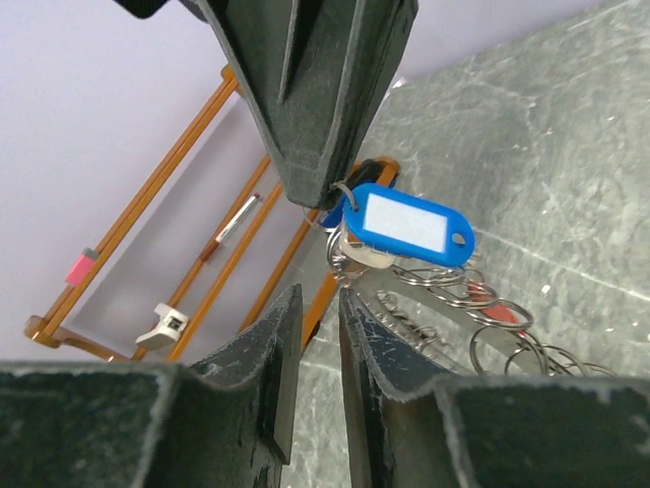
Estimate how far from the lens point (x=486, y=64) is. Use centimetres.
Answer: 69.8 centimetres
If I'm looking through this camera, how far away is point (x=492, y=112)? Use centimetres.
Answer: 60.8 centimetres
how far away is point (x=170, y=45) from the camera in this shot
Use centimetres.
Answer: 64.3 centimetres
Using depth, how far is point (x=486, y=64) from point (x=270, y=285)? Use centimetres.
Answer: 55.4 centimetres
